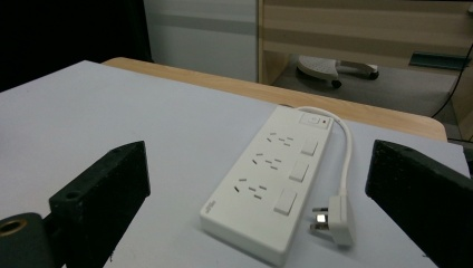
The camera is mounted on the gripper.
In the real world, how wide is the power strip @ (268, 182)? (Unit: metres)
0.083 metres or so.
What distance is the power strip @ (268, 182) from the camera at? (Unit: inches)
I'd say 10.0 inches.
